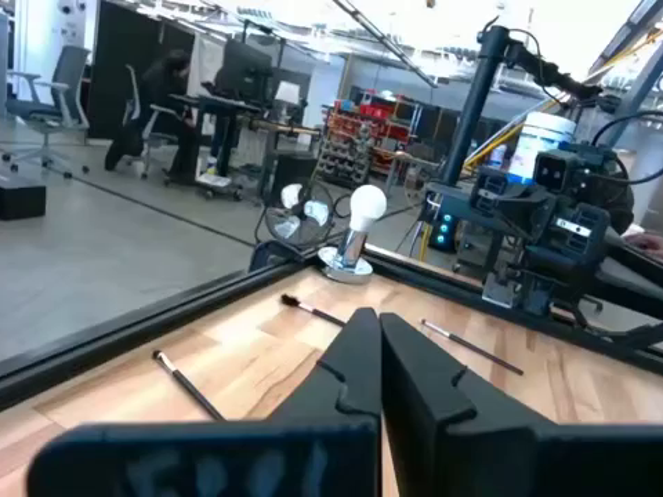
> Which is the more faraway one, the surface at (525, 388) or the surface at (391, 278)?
Looks like the surface at (391, 278).
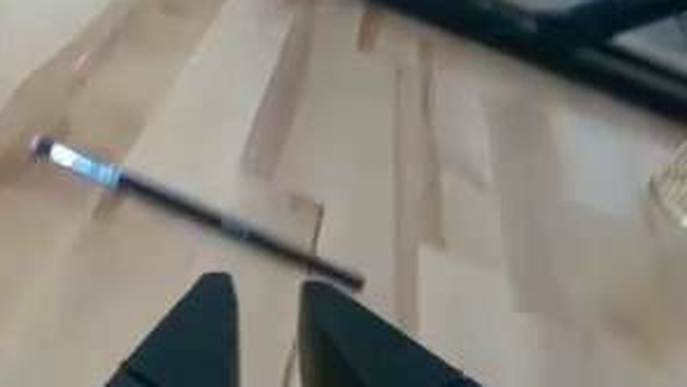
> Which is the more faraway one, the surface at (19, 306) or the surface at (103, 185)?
Looks like the surface at (103, 185).
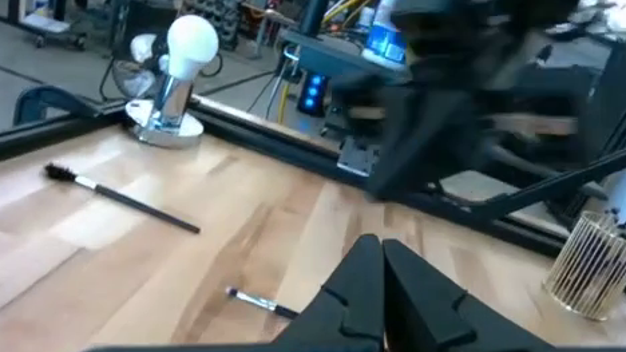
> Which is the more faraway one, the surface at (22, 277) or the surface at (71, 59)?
Looks like the surface at (71, 59).
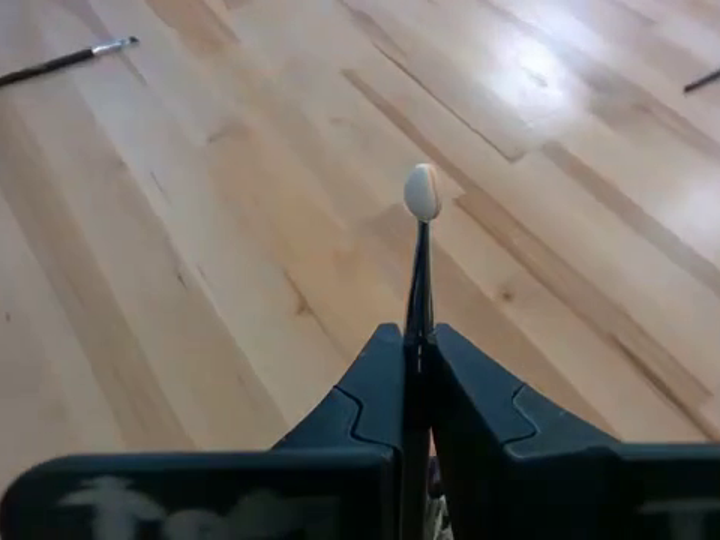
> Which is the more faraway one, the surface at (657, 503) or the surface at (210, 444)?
Looks like the surface at (210, 444).
